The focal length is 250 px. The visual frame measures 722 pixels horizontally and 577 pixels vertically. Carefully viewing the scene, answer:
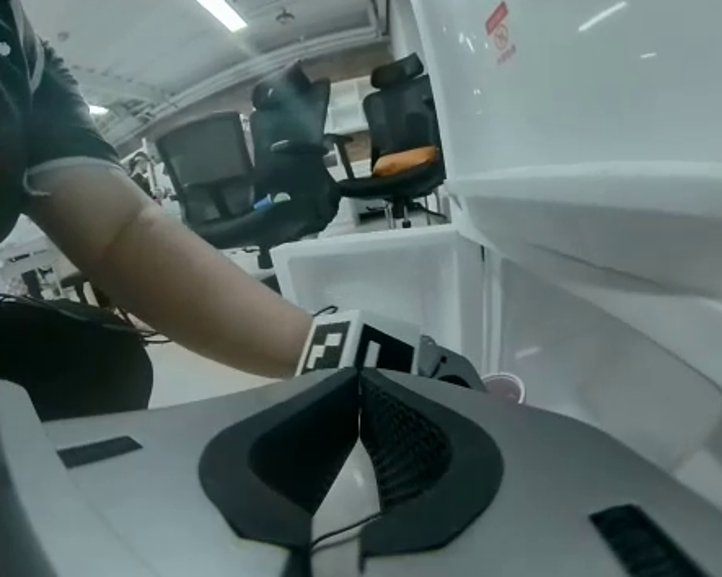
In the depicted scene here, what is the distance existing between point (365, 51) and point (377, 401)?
12.931ft

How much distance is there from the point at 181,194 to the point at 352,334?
141.7 centimetres

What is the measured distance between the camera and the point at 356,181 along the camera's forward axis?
1.034 meters

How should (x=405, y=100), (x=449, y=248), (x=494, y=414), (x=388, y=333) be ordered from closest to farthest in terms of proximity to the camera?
(x=494, y=414)
(x=388, y=333)
(x=449, y=248)
(x=405, y=100)

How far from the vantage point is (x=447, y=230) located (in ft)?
0.945

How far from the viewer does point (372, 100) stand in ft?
4.140

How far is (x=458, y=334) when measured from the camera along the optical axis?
342mm

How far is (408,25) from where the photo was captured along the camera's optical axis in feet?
4.933

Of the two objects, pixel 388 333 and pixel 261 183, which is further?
pixel 261 183

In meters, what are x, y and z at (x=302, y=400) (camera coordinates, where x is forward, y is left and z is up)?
(0.083, 0.020, -0.039)

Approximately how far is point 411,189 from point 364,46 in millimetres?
3156

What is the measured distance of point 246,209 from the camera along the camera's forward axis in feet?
3.854

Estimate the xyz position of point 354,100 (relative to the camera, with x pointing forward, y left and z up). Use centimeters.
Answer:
(259.4, 9.7, 240.5)

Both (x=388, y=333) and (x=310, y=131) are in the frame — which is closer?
(x=388, y=333)

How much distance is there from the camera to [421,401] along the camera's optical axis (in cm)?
8.1

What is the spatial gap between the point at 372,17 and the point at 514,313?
12.260 feet

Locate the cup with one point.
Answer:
(504,390)

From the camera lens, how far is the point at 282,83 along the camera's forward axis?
89.3 centimetres
